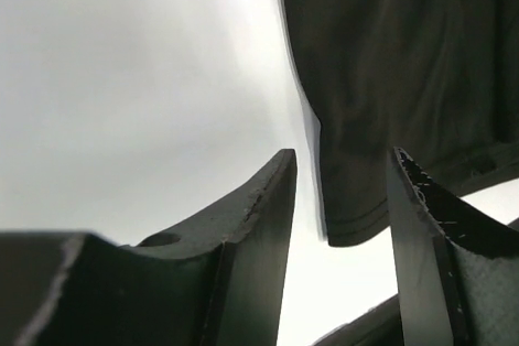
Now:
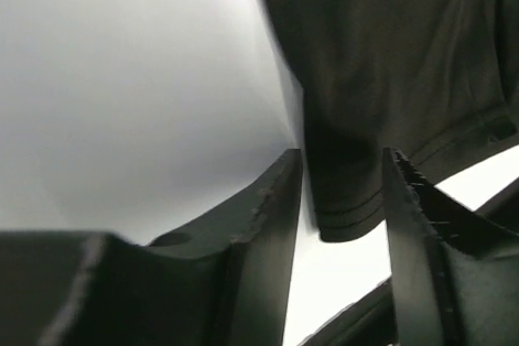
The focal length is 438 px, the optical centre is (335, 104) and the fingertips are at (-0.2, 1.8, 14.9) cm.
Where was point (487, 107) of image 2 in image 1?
[471, 146]
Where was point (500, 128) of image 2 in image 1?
[482, 164]
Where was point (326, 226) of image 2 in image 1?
[334, 233]
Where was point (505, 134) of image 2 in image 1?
[486, 170]
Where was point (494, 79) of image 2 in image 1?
[477, 124]
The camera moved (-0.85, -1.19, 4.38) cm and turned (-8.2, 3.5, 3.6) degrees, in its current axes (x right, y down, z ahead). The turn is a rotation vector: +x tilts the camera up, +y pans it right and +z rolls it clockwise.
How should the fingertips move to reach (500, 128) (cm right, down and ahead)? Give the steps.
Match in image 1: (482, 164)
Lens distortion: small
Corrected for the turn = (482, 164) rotated by (8.2, -3.5, -3.6) degrees = (453, 92)
Parallax in x = 453 − 500 = -47 px
Pixels from centre = 453 − 335 = 118 px
Depth = (focal length × move right − pixels from centre × move ahead) / parallax = (438 × (-0.85) − 118 × 4.38) / (-47) = (-372.3 − 516.84) / (-47) = -889.14 / (-47) = 18.9 cm
Right of the camera = (x − centre x) × depth / focal length = (500 − 335) × 18.9 / 438 = 7.1 cm
Down from the camera = (y − centre y) × depth / focal length = (128 − 104) × 18.9 / 438 = 1.0 cm
Offset = (right, down, depth) − fingertips = (7.1, 1.0, 18.9) − (-0.2, 1.8, 14.9) = (7.3, -0.8, 4.0) cm
Between the fingers? no
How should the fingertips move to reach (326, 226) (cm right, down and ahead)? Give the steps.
Match in image 1: (334, 233)
Lens distortion: small
Corrected for the turn = (334, 233) rotated by (8.2, -3.5, -3.6) degrees = (314, 168)
Parallax in y = 168 − 226 = -58 px
Pixels from centre = 168 − 104 = 64 px
Depth = (focal length × move down − pixels from centre × move ahead) / parallax = (438 × (-1.19) − 64 × 4.38) / (-58) = (-521.22 − 280.32) / (-58) = -801.54 / (-58) = 13.8 cm
Right of the camera = (x − centre x) × depth / focal length = (326 − 335) × 13.8 / 438 = -0.3 cm
Down from the camera = (y − centre y) × depth / focal length = (226 − 104) × 13.8 / 438 = 3.8 cm
Offset = (right, down, depth) − fingertips = (-0.3, 3.8, 13.8) − (-0.2, 1.8, 14.9) = (-0.1, 2.0, -1.1) cm
Between the fingers? yes
